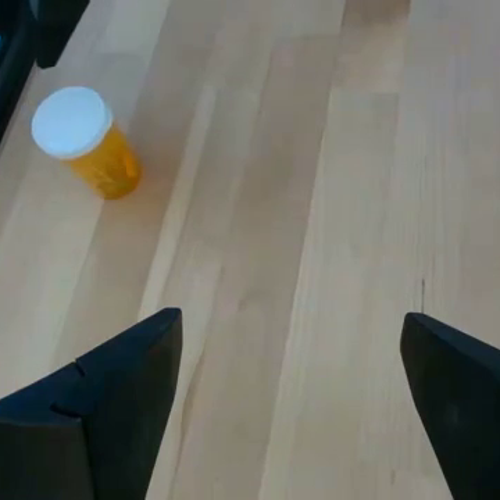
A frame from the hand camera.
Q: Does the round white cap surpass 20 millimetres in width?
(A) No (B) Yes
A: B
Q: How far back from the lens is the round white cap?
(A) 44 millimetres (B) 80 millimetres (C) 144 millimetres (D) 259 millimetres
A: D
